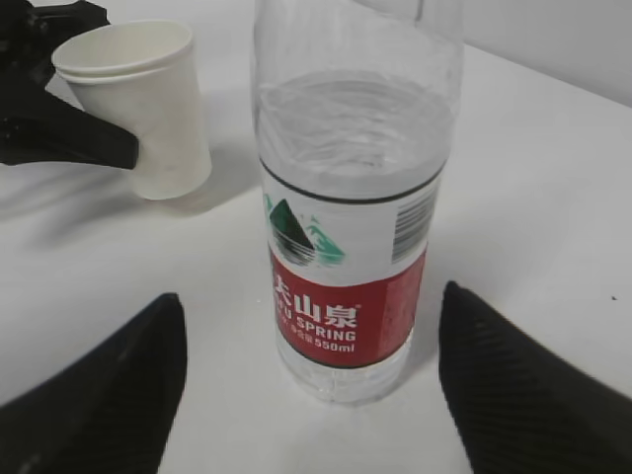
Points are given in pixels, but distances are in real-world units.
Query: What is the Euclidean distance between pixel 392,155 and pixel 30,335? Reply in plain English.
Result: It's about 9.0 inches.
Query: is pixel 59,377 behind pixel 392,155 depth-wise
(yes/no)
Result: no
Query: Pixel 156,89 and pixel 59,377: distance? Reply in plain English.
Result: That's roughly 8.3 inches.
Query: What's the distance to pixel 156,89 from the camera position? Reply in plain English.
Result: About 10.3 inches from the camera.
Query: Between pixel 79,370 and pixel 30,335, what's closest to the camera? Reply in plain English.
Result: Pixel 79,370 is closer to the camera.
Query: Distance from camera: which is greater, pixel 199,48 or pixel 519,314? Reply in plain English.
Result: Pixel 199,48, I'd say.
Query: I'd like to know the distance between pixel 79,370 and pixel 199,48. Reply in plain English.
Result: Best guess: 20.4 inches.
